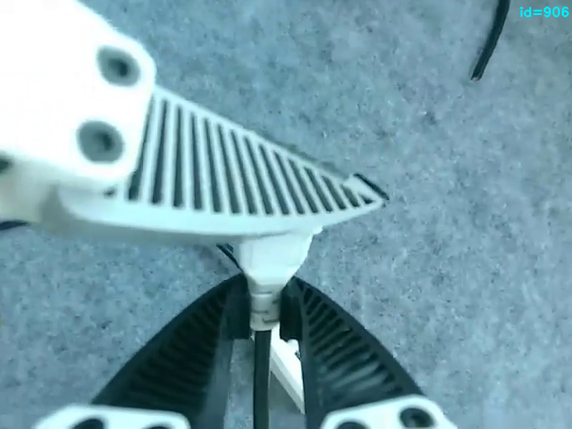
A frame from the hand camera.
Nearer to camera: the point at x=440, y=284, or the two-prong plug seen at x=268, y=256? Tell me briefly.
Going with the two-prong plug seen at x=268, y=256.

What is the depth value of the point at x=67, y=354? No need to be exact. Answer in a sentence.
It's 16 centimetres away.

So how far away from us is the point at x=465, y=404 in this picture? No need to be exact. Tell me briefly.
Depth: 18 centimetres.

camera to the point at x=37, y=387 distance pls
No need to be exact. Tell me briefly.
Approximately 16 centimetres.

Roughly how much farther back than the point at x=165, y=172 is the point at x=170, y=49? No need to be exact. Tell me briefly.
About 12 centimetres further away.

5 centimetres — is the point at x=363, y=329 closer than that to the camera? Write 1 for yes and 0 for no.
0

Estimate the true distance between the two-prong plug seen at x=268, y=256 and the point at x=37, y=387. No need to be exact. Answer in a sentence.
My estimate is 13 centimetres.

